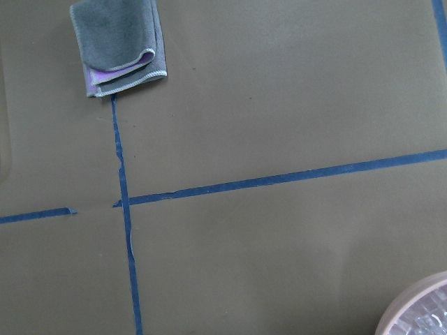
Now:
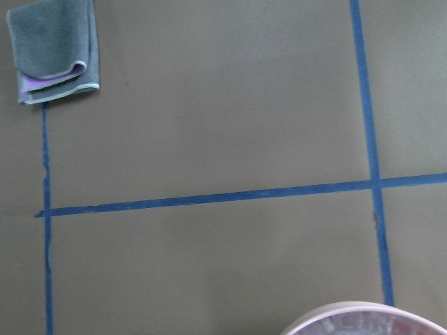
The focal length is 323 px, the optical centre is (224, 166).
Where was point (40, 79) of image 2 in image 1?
[107, 71]
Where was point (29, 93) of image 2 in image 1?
[98, 85]
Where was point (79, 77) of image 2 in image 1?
[147, 65]
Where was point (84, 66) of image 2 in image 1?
[153, 54]
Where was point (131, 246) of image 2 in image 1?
[213, 230]
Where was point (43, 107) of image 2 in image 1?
[112, 99]
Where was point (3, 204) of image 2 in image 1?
[81, 197]
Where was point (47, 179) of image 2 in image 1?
[122, 169]
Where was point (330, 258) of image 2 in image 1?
[423, 229]
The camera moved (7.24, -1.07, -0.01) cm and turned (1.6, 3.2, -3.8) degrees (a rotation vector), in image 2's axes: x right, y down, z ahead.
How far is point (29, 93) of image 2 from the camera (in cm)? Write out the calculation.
Match in image 1: (98, 85)
Lens distortion: small
Without the rotation = (98, 85) rotated by (-1.6, -3.2, 3.8) degrees = (83, 84)
Disparity in x = 83 - 29 = 54 px
Pixels from centre = 83 - 224 = -141 px
Depth = (focal length * move right - pixels from centre * move ahead) / disparity = (323 * 7.24 - (-141) * (-0.01)) / 54 = (2338.52 - 1.41) / 54 = 2337.11 / 54 = 43.3 cm
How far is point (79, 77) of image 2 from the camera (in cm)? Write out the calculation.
Match in image 1: (147, 65)
Lens distortion: small
Without the rotation = (147, 65) rotated by (-1.6, -3.2, 3.8) degrees = (135, 68)
Disparity in x = 135 - 79 = 56 px
Pixels from centre = 135 - 224 = -89 px
Depth = (focal length * move right - pixels from centre * move ahead) / disparity = (323 * 7.24 - (-89) * (-0.01)) / 56 = (2338.52 - 0.89) / 56 = 2337.63 / 56 = 41.7 cm
